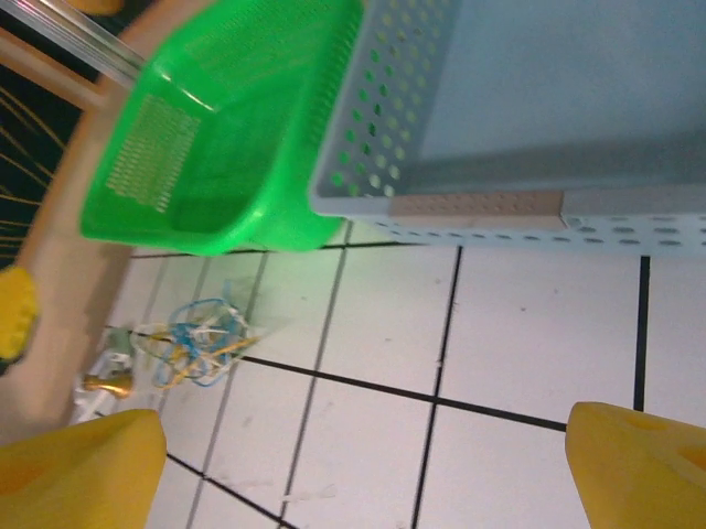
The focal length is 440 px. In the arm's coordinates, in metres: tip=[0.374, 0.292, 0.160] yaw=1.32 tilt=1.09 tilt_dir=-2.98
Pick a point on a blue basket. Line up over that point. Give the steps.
Blue basket: at (381, 122)
Going straight down, the gripper lands at: (567, 463)
Error right in the image ≈ -0.054 m
Error up in the image ≈ 0.208 m
Image right, in the arm's axes = (cos(yaw), sin(yaw)) = (cos(1.32), sin(1.32)) = (0.248, 0.969)
Image up, in the arm's axes = (-sin(yaw), cos(yaw)) = (-0.969, 0.248)
Move = error right × image right + error up × image up = -0.054 × (0.248, 0.969) + 0.208 × (-0.969, 0.248) = (-0.215, -0.001) m
Goal = tip + move = (0.374, 0.292) + (-0.215, -0.001) = (0.159, 0.291) m
Distance to move = √((-0.215)² + (-0.001)²) = 0.215 m
Lined up already (within 0.02 m)? 0.215 ≥ 0.02, so no
